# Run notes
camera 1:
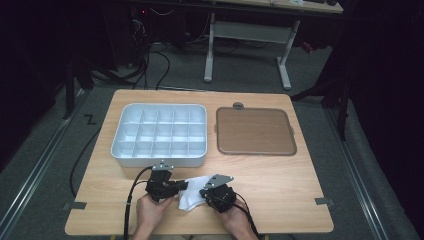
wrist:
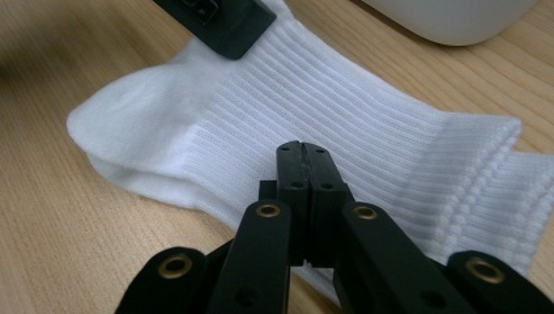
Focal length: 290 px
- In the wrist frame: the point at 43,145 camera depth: 5.1in.
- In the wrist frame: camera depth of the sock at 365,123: 4.5in.
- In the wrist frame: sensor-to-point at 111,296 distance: 4.0in.
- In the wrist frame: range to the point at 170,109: 4.5in.
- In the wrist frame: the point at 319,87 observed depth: 4.6in.
